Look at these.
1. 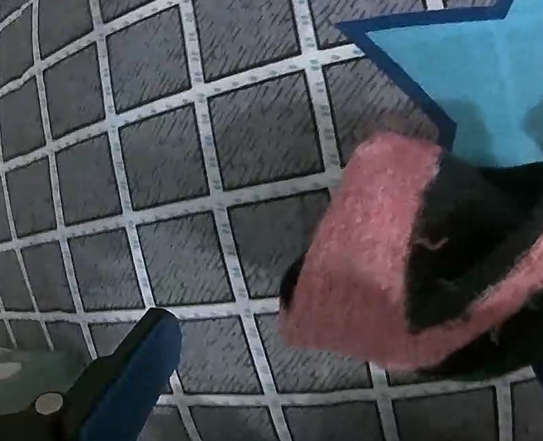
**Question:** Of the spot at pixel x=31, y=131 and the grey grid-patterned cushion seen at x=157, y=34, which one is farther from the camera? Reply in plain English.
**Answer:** The more distant is the spot at pixel x=31, y=131.

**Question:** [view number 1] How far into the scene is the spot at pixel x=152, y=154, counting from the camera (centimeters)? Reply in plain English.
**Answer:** 16.5 cm.

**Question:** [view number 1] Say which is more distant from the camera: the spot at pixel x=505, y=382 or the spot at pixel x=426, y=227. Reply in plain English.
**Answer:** The spot at pixel x=505, y=382 sits farther back.

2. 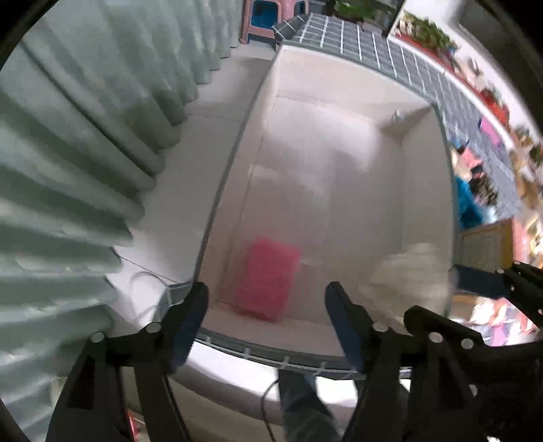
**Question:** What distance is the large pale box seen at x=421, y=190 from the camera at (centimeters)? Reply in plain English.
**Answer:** Maybe 18.9 cm.

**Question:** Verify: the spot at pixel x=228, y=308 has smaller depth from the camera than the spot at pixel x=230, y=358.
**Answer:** yes

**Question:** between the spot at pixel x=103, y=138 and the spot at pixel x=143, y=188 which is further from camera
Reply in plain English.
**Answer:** The spot at pixel x=143, y=188 lies farther out.

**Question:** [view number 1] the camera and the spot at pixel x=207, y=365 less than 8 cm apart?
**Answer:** no

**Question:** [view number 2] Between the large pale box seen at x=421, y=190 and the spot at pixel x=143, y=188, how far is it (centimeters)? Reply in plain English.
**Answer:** 86.4 cm

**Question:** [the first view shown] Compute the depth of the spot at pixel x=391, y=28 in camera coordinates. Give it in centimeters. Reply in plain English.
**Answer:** Looks like 12.7 cm.

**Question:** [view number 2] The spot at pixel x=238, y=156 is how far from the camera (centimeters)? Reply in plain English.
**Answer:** It's about 13.5 cm away.

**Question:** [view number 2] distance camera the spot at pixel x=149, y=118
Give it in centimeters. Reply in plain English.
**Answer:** Around 58.1 cm.

